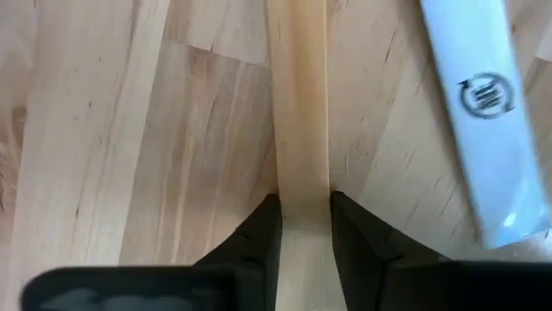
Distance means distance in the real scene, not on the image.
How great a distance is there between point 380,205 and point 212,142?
0.068 m

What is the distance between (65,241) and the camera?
0.112 m

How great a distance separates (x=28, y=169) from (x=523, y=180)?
0.183 metres

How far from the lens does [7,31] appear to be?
96mm

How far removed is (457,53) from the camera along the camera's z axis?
0.297ft

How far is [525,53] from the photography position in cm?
9.4

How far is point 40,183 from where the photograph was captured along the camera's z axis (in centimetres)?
10.7

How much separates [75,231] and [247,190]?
0.073m

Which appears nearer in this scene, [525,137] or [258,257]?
[258,257]

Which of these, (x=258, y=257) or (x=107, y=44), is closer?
(x=258, y=257)

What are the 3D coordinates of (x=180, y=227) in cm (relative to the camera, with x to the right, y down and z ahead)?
(-4.0, 2.8, 10.9)

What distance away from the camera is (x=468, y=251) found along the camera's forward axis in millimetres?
111

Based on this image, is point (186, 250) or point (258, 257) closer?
point (258, 257)

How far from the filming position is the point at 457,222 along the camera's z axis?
10.9 cm

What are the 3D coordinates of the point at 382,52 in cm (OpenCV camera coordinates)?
(3.4, -3.5, 9.5)

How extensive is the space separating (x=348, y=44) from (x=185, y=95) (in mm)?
59

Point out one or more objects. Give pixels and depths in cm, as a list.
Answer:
- pale wooden handle (301,104): 9.6 cm
- white knife blade (483,104): 9.3 cm
- table (104,130): 10.2 cm

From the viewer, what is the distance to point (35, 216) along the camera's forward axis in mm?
110
